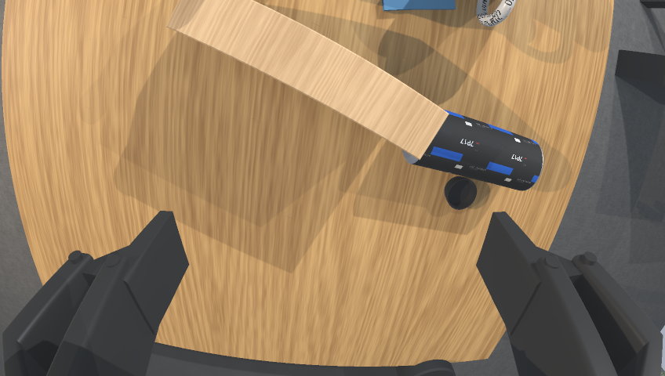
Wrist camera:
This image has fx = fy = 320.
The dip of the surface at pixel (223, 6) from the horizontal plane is 0°.
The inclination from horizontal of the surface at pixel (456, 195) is 0°.
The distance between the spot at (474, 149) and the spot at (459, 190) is 7.8cm.
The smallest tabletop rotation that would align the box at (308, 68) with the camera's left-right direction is 30°.
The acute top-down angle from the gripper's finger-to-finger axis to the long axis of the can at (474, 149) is 13°.
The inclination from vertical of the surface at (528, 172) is 85°.
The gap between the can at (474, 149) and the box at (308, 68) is 0.6cm.
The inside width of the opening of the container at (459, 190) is 3.2cm.
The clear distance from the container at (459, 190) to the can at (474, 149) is 0.8cm.
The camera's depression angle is 67°.
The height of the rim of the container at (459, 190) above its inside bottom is 1.1cm.
